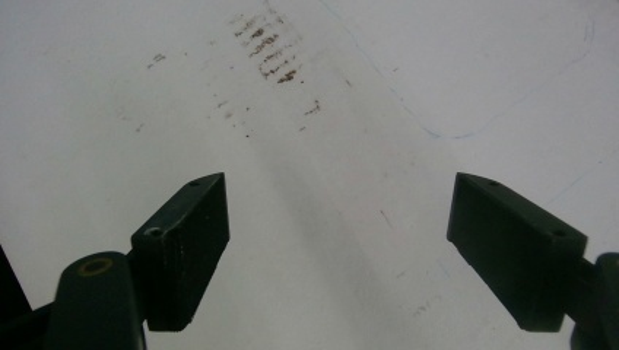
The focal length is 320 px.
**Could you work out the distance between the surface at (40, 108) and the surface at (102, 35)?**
I'd say 7.4 centimetres.

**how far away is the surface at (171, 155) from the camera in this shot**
Looks like 23.3 centimetres.

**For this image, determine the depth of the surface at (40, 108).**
Approximately 24.0 centimetres.

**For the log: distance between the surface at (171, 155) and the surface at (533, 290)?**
~22.6 centimetres

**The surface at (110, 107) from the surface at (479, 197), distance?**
Close to 25.7 centimetres.

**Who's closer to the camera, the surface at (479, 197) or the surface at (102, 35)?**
The closer one is the surface at (479, 197).

